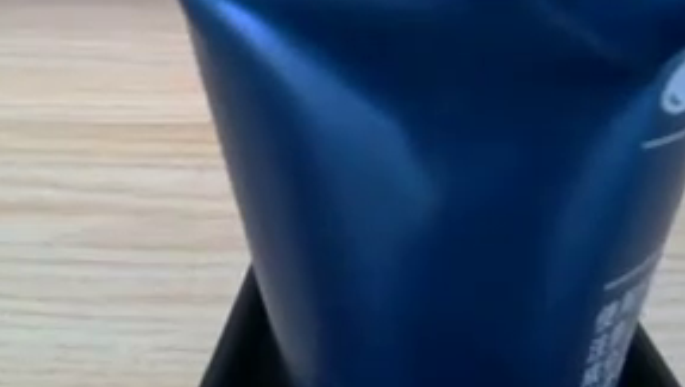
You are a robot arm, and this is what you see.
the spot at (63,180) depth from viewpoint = 256 mm.
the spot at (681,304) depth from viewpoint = 208 mm.
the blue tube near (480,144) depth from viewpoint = 46 mm.
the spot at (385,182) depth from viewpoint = 48 mm.
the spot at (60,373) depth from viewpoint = 197 mm.
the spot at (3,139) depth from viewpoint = 274 mm.
